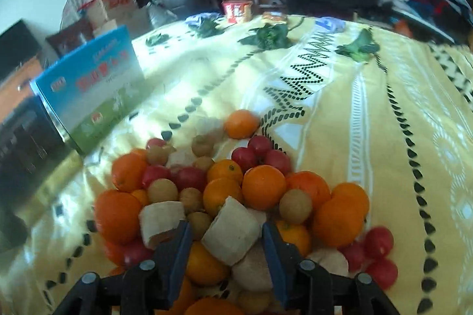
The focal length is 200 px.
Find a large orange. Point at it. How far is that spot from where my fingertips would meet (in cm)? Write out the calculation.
Where the fingertips would meet: pixel (224, 234), depth ≈ 12.9 cm
Large orange: pixel (263, 189), depth ≈ 14.0 cm
Forward = object depth − fingertip depth = 14.0 − 12.9 = 1.1 cm
Right of the fingertips ≈ 2.7 cm
Down from the fingertips ≈ -3.0 cm
Total distance = √(forward² + right² + down²) = √(1.1² + 2.7² + (-3.0)²) = 4.2 cm
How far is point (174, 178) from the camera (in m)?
0.17
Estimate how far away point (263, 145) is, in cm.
20.6
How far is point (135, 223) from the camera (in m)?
0.13
